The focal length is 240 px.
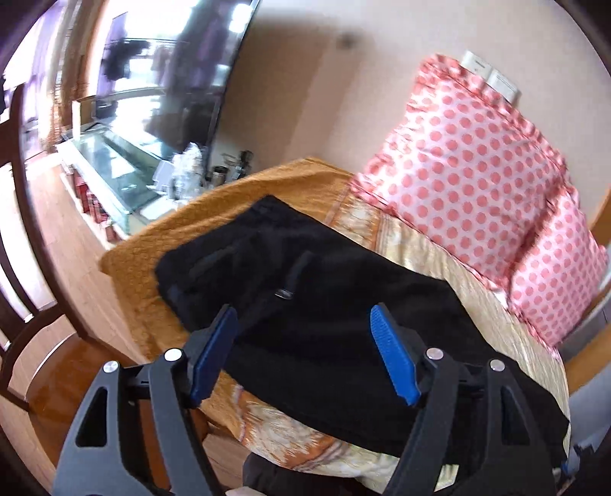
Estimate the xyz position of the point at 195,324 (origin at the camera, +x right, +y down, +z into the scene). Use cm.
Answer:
(-8.7, 5.9, 16.4)

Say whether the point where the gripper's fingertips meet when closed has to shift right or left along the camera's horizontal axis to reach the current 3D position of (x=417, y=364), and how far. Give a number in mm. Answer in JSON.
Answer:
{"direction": "right", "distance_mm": 39}

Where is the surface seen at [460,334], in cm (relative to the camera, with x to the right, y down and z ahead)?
(23.9, 13.1, 28.5)

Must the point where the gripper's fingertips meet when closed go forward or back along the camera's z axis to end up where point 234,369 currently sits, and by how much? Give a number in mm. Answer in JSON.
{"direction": "forward", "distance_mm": 24}

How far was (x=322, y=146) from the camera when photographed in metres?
0.66

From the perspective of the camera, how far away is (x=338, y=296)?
0.25 meters

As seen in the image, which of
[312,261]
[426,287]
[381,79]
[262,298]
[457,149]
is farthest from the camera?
[381,79]

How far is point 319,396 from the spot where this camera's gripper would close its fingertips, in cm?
9.1

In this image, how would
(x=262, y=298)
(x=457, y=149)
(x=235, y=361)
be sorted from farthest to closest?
(x=457, y=149)
(x=262, y=298)
(x=235, y=361)

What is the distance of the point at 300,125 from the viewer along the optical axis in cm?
64.7

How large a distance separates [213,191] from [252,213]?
0.09 meters

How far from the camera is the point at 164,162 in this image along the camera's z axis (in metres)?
0.56

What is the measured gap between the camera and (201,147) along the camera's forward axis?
63.1cm

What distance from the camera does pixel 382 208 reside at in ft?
1.67

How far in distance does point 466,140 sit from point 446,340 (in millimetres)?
433

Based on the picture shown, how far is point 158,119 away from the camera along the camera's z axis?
2.164ft

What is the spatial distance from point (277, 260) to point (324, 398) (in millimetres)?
147

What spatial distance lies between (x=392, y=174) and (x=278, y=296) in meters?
0.43

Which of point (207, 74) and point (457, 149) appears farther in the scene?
point (207, 74)

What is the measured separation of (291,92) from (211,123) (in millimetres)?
257

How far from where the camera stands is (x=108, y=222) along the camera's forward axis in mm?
690

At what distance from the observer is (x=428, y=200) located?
46.9cm

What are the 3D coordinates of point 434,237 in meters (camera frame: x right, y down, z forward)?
(0.305, -0.026, 0.493)

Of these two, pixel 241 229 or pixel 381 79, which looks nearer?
pixel 241 229

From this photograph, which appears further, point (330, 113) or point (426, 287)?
point (330, 113)

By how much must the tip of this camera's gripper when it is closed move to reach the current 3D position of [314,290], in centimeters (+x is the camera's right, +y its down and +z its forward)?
(1.0, 0.8, 10.8)

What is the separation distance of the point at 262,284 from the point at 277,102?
643mm
